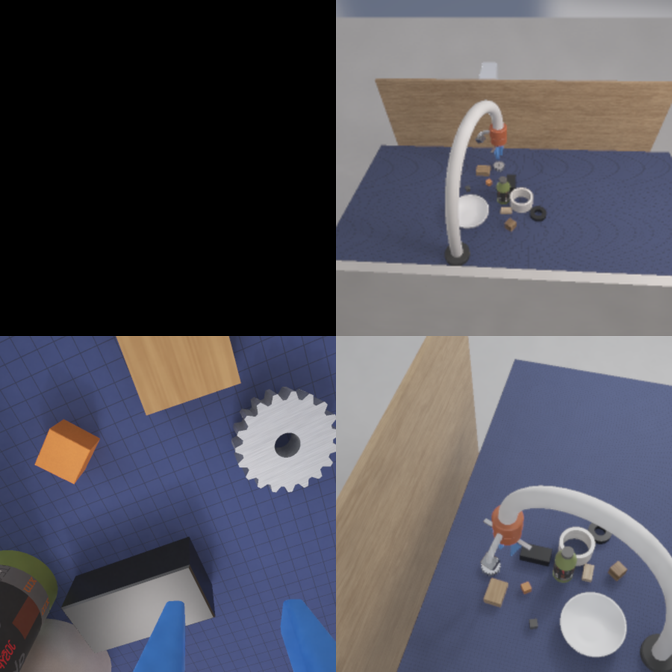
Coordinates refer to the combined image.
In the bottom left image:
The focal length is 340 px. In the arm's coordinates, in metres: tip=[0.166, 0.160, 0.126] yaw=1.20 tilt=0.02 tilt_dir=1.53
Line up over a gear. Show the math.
Gear: at (299, 448)
Where the gripper would land: (209, 475)
Gap right in the picture ≈ 0.044 m
Gap up in the picture ≈ 0.020 m
Picture right, in the arm's axes = (cos(yaw), sin(yaw)) = (cos(1.20), sin(1.20)) = (0.362, 0.932)
Picture up, in the arm's axes = (-sin(yaw), cos(yaw)) = (-0.932, 0.362)
Move = gap right × picture right + gap up × picture up = 0.044 × (0.362, 0.932) + 0.020 × (-0.932, 0.362) = (-0.003, 0.048) m
Target = tip + move = (0.166, 0.160) + (-0.003, 0.048) = (0.163, 0.208) m
Length of the move = √((-0.003)² + 0.048²) = 0.048 m
Lined up before the move (within 0.02 m)? 0.048 ≥ 0.02, so no
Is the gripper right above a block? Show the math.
Block: at (176, 356)
Where the gripper would land: (209, 475)
Gap right in the picture ≈ -0.016 m
Gap up in the picture ≈ 0.066 m
Picture right, in the arm's axes = (cos(yaw), sin(yaw)) = (cos(1.20), sin(1.20)) = (0.362, 0.932)
Picture up, in the arm's axes = (-sin(yaw), cos(yaw)) = (-0.932, 0.362)
Move = gap right × picture right + gap up × picture up = -0.016 × (0.362, 0.932) + 0.066 × (-0.932, 0.362) = (-0.067, 0.009) m
Target = tip + move = (0.166, 0.160) + (-0.067, 0.009) = (0.099, 0.169) m
Length of the move = √((-0.067)² + 0.009²) = 0.068 m
Lined up (within 0.02 m)? 0.068 ≥ 0.02, so no
